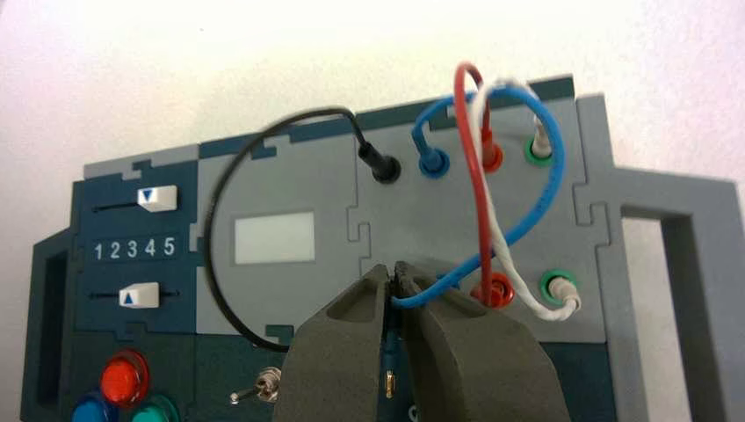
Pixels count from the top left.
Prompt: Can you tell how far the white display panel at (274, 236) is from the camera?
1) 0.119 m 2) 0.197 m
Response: 2

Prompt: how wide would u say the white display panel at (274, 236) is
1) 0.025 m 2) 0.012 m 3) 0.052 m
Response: 1

